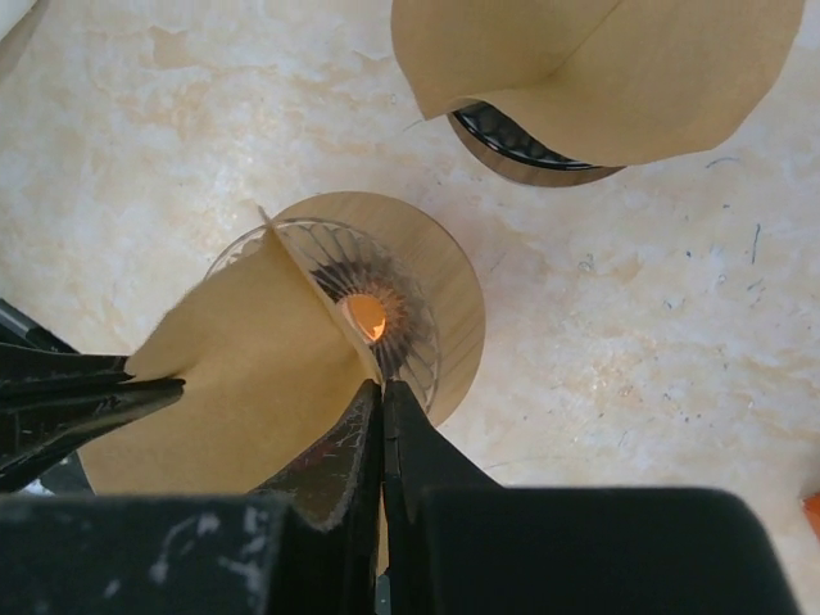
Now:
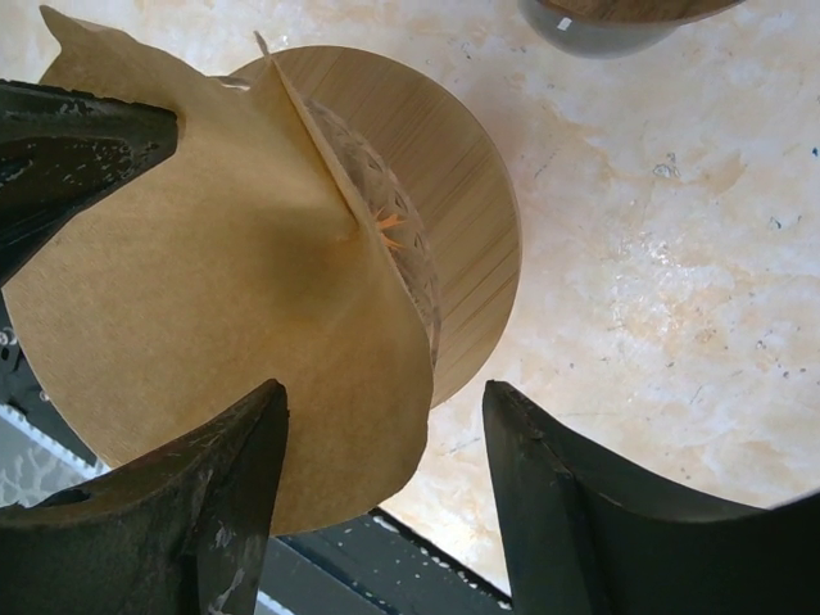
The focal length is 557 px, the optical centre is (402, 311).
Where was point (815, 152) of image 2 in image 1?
[689, 254]
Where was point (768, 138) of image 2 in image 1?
[655, 244]
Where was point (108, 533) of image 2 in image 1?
on the gripper
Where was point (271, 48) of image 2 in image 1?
[287, 172]
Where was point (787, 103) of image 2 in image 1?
[666, 220]
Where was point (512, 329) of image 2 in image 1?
[477, 389]
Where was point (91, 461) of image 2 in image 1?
hidden
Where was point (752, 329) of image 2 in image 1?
[659, 384]
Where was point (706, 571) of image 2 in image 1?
on the gripper
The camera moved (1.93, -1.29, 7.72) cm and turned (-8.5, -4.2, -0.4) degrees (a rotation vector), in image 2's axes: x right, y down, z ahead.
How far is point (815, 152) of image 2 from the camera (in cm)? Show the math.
Match in image 1: (689, 254)
Lens distortion: small
With the camera's turn undone = (689, 254) rotated by (8.5, 4.2, 0.4) degrees = (752, 167)
Shift in x = 752 - 815 = -63 px
Pixels from centre = 752 - 402 = 350 px
Depth = (focal length · move right - pixels from centre · move ahead) / shift = (557 · 1.93 - 350 · 7.72) / (-63) = (1075.01 - 2702) / (-63) = -1626.99 / (-63) = 25.8 cm
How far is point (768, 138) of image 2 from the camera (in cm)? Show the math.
Match in image 1: (655, 244)
Lens distortion: small
With the camera's turn undone = (655, 244) rotated by (8.5, 4.2, 0.4) degrees = (716, 156)
Shift in x = 716 - 768 = -52 px
Pixels from centre = 716 - 402 = 314 px
Depth = (focal length · move right - pixels from centre · move ahead) / shift = (557 · 1.93 - 314 · 7.72) / (-52) = (1075.01 - 2424.08) / (-52) = -1349.07 / (-52) = 25.9 cm
